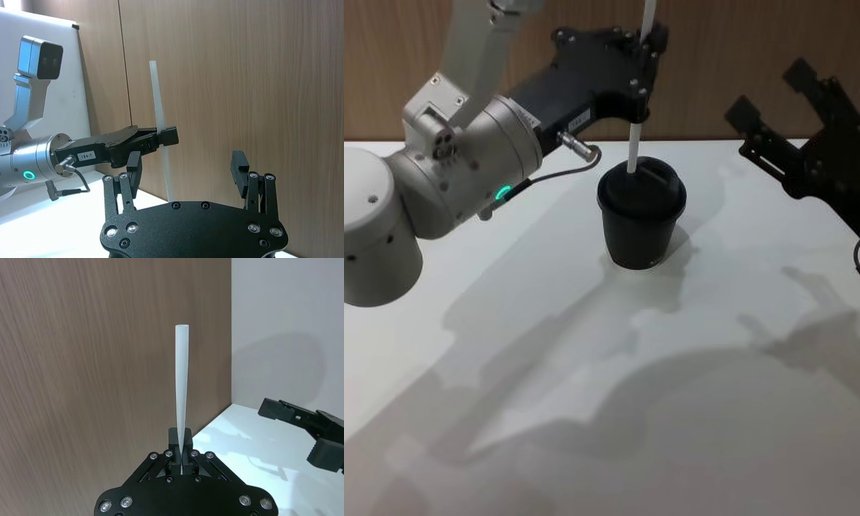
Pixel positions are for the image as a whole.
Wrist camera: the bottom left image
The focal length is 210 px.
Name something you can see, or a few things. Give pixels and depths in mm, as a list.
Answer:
- straw [181, 381]: 144 mm

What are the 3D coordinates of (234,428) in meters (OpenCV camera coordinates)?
(0.191, 0.124, 0.645)

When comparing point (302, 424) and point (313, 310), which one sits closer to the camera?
point (302, 424)

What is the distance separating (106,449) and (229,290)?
551 mm

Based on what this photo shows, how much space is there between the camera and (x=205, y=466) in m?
0.136

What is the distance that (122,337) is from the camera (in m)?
0.384

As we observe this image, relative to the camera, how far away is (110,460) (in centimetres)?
42.1

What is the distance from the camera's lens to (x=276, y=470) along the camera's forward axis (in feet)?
1.571

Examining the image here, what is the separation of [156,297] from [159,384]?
0.595 feet

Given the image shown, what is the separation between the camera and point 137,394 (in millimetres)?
439

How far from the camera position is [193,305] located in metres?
0.516

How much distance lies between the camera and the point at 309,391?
59.8cm

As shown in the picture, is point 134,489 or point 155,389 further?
point 155,389

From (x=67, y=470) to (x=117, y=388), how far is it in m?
0.164

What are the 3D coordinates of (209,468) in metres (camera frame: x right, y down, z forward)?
(0.024, 0.051, 0.135)

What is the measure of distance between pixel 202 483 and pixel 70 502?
358 mm

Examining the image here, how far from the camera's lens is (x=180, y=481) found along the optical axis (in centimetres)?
11.2

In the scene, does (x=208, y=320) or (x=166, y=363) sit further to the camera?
(x=208, y=320)
